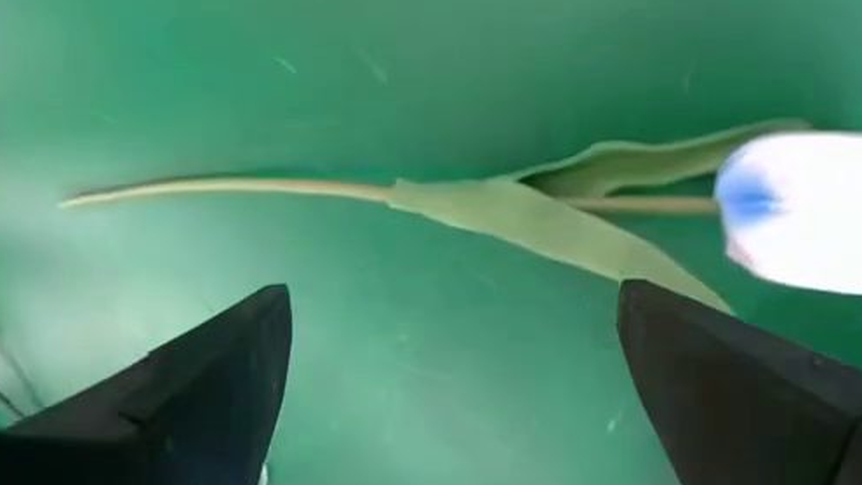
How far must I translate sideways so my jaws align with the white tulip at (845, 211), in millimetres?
right by 84 mm
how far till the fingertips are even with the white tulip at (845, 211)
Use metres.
0.013 m
